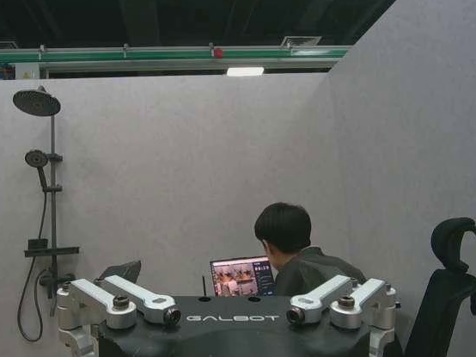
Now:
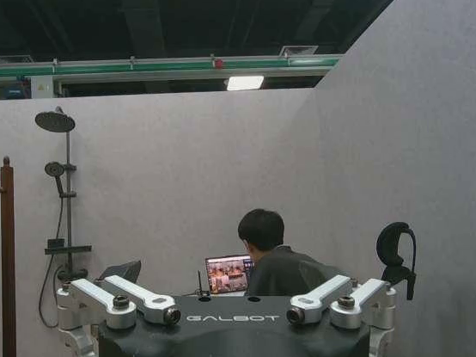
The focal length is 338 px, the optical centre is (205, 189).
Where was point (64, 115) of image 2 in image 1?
[48, 95]
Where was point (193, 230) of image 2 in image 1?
[195, 229]
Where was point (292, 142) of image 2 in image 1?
[304, 131]
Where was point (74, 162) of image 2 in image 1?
[60, 151]
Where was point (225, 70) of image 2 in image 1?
[224, 60]
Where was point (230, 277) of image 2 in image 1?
[238, 282]
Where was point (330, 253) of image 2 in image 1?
[346, 254]
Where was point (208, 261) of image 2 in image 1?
[213, 265]
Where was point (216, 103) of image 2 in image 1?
[221, 88]
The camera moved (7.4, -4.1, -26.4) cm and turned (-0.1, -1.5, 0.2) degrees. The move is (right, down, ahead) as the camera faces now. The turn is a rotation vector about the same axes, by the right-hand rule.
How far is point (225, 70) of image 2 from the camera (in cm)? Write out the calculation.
Match in image 1: (224, 60)
Lens distortion: small
Corrected for the turn = (224, 60) rotated by (0.1, 1.5, -0.2) degrees = (232, 59)
Shift in y = 59 - 70 = -11 px
Pixels from centre = 59 - 189 = -130 px
Depth = (focal length · move down - pixels from centre · move ahead) / shift = (338 · (-4.1) - (-130) · (-26.4)) / (-11) = (-1385.8 - 3432) / (-11) = -4817.8 / (-11) = 438.0 cm
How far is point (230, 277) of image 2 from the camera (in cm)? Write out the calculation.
Match in image 1: (238, 282)
Lens distortion: small
Corrected for the turn = (238, 282) rotated by (0.1, 1.5, -0.2) degrees = (247, 282)
Shift in x = 247 - 230 = 17 px
Pixels from centre = 247 - 205 = 42 px
Depth = (focal length · move right - pixels from centre · move ahead) / shift = (338 · 7.4 - 42 · (-26.4)) / 17 = (2501.2 - (-1108.8)) / 17 = 3610 / 17 = 212.4 cm
